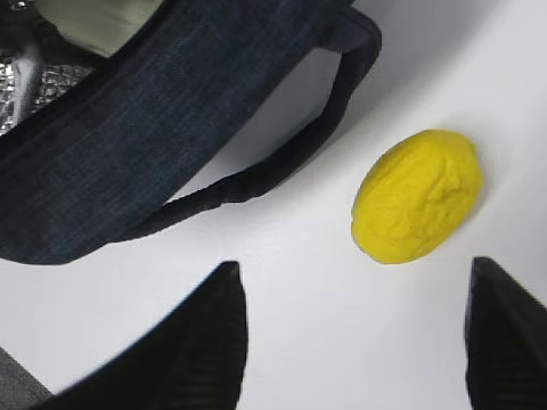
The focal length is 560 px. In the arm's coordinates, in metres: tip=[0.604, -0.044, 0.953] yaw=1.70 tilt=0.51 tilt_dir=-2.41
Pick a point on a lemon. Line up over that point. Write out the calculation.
Lemon: pixel (418, 197)
Spot straight below the gripper: (432, 236)
Offset right in the image ~ -0.005 m
Offset up in the image ~ 0.017 m
Image right, in the arm's axes = (cos(yaw), sin(yaw)) = (cos(1.70), sin(1.70)) = (-0.129, 0.992)
Image up, in the arm's axes = (-sin(yaw), cos(yaw)) = (-0.992, -0.129)
Move = offset right * image right + offset up * image up = -0.005 * (-0.129, 0.992) + 0.017 * (-0.992, -0.129) = (-0.016, -0.007) m
Target = tip + move = (0.604, -0.044) + (-0.016, -0.007) = (0.588, -0.051) m
Length of the move = sqrt((-0.016)**2 + (-0.007)**2) = 0.017 m
Lined up before moving (within 0.02 m)? 0.017 < 0.02, so yes
